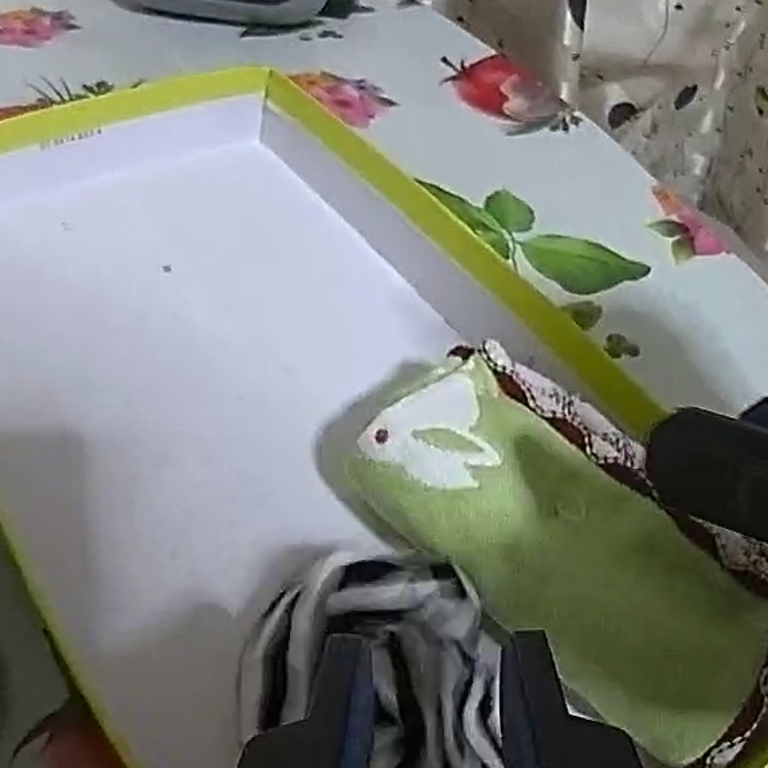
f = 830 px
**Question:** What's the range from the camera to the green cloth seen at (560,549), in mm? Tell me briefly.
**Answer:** Along the camera's viewing axis, the green cloth seen at (560,549) is 177 mm out.

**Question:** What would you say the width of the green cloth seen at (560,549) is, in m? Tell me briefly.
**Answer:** The real-world width of the green cloth seen at (560,549) is close to 0.042 m.

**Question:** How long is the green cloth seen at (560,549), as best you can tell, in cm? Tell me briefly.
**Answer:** The length of the green cloth seen at (560,549) is about 10.5 cm.

